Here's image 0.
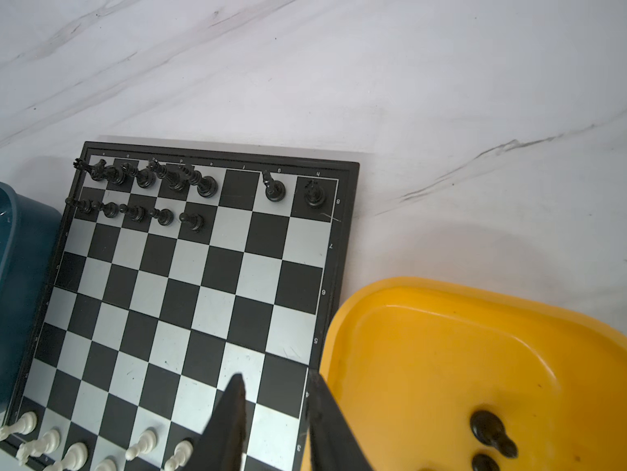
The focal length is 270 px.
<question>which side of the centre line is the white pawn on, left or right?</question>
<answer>left</answer>
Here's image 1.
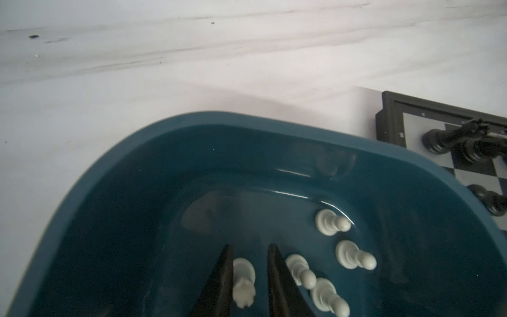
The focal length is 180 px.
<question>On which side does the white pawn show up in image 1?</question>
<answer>right</answer>
